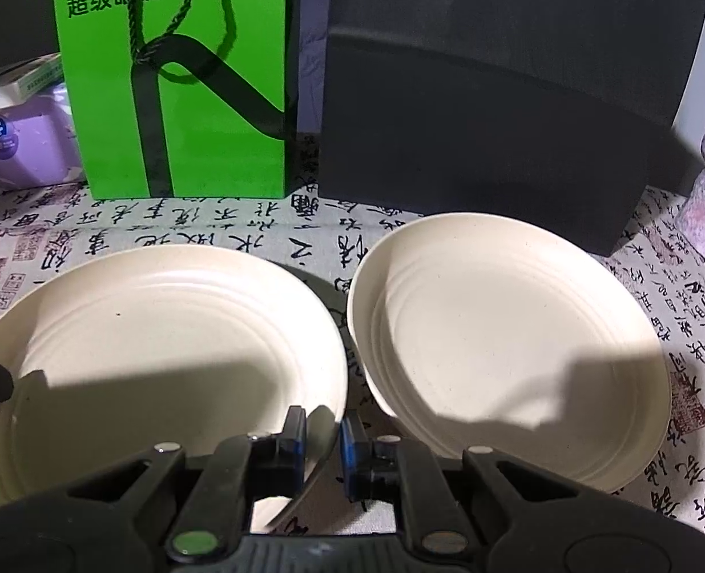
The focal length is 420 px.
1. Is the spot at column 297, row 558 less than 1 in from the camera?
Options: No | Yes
No
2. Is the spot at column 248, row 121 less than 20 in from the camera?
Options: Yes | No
Yes
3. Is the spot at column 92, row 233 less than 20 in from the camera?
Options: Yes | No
Yes
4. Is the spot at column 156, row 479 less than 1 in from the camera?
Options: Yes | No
No
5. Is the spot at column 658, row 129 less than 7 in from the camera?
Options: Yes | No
No
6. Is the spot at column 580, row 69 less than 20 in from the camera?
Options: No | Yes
Yes
